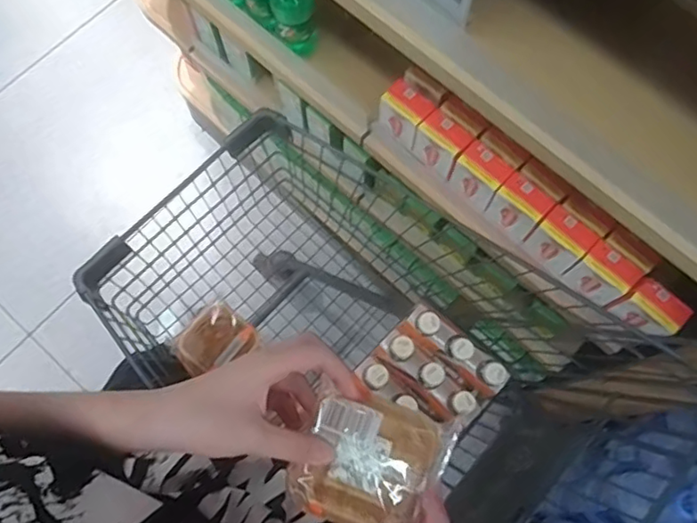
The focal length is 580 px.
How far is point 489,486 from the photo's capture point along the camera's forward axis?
0.740 metres

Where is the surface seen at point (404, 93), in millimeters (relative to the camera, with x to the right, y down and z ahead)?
(75, -223, 764)

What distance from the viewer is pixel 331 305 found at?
1.023 meters

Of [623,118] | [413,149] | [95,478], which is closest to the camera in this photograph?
[95,478]

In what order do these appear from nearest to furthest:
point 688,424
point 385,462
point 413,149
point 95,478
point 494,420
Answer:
point 95,478
point 385,462
point 688,424
point 413,149
point 494,420

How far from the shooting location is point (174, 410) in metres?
0.351

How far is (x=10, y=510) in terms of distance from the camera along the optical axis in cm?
24.5

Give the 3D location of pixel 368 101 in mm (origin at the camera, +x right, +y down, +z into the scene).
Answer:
(33, -267, 959)

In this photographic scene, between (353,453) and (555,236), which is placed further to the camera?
(555,236)

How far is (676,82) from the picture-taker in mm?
653

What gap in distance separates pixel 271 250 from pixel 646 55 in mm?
645

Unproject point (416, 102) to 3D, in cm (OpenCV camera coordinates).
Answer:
(9.0, -21.2, 76.3)

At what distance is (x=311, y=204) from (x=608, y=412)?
58.6 centimetres

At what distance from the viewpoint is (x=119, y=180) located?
1595mm

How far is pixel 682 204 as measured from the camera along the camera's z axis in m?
0.671

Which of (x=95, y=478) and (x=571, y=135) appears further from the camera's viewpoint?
(x=571, y=135)

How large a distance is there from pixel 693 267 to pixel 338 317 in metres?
0.588

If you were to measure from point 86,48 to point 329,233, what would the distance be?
112.8cm

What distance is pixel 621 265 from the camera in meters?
0.694

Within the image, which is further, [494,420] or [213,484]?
[494,420]

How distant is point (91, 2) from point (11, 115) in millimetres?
454

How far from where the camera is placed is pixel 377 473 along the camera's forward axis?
383 millimetres

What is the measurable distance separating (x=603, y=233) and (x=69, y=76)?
5.166 feet
